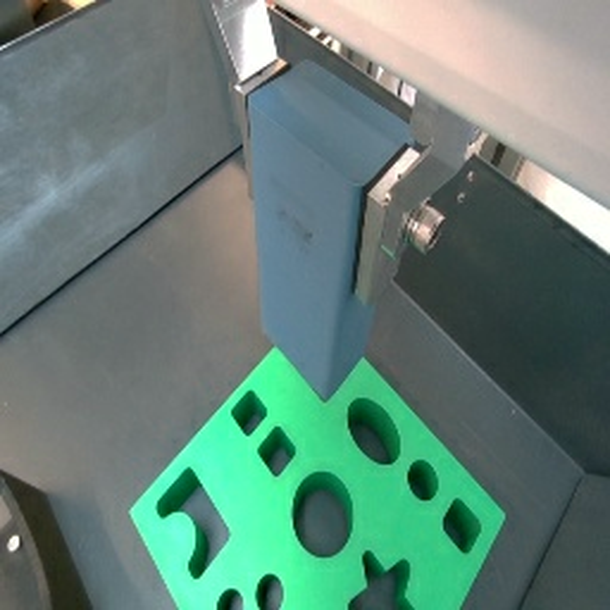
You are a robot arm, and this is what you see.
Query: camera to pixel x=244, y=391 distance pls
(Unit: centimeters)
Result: Approximately 36.5 cm.
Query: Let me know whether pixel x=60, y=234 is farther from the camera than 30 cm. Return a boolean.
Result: True
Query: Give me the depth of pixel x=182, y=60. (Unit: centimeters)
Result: Its depth is about 52.1 cm.
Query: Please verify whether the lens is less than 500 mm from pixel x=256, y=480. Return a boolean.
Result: True
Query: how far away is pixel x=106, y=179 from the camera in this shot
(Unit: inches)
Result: 19.4 in or so.
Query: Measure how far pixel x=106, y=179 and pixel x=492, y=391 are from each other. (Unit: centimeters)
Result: It's about 51.9 cm.
